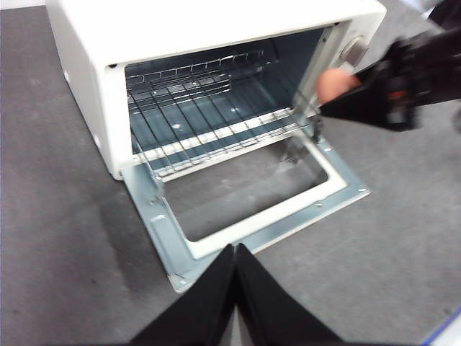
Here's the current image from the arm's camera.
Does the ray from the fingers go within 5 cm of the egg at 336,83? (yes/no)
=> no
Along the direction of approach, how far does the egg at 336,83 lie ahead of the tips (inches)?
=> 10.9
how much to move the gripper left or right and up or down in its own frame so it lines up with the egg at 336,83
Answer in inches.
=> right: 4.4, up: 1.4
